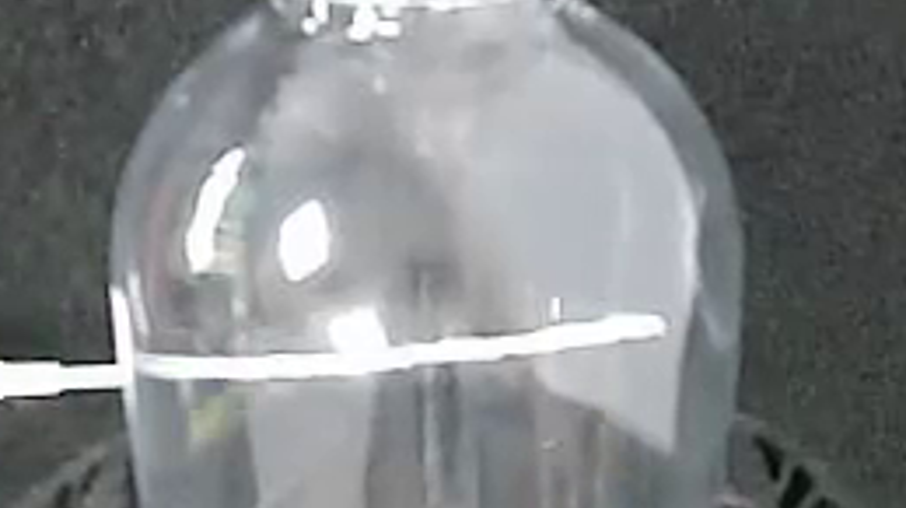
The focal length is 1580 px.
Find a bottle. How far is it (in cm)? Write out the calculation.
Pixel: (428, 243)
Endpoints: (134, 437), (725, 437)
Size in the image = 725 - 134 = 591 px
True size ≈ 5.1 cm
Depth = focal length · true size / size in the image = 1580 · 5.1 / 591 = 13.6 cm
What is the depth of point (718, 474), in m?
0.141
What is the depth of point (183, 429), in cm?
13.1
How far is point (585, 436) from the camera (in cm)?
13.0
